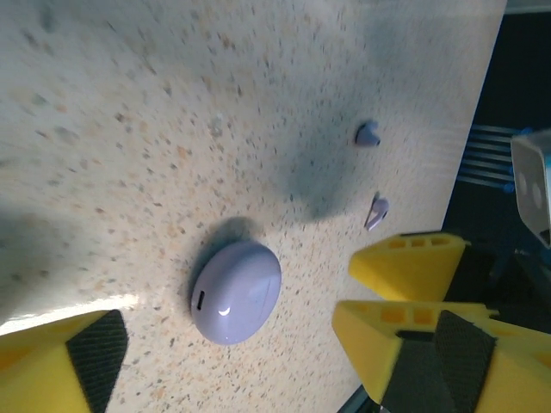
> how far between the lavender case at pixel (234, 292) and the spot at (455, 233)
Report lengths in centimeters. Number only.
14
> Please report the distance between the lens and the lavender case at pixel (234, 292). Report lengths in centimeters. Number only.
14
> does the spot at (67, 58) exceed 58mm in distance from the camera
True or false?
True.
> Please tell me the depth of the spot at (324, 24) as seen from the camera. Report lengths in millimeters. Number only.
177
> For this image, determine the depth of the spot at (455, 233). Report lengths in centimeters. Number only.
20
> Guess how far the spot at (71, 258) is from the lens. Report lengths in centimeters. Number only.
10
